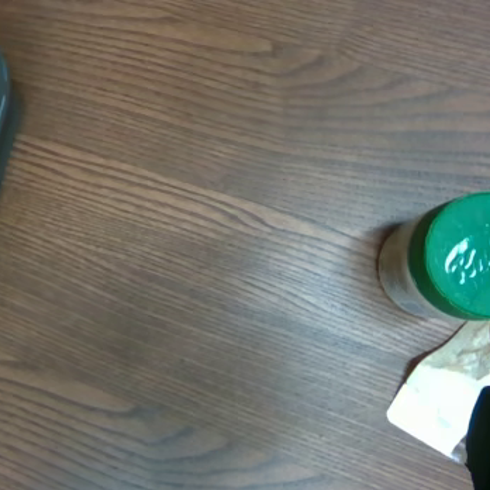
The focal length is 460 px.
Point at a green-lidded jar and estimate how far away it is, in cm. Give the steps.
Pixel: (469, 262)
Edge pixels: (470, 196), (470, 318)
Span in pixels = 318 - 196 = 122 px
Actual span: about 6.2 cm
Distance = focal length * actual span / span in pixels = 460 * 6.2 / 122 = 23.4 cm
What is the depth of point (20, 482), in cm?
32.4
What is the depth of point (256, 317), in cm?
31.8
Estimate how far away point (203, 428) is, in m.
0.314
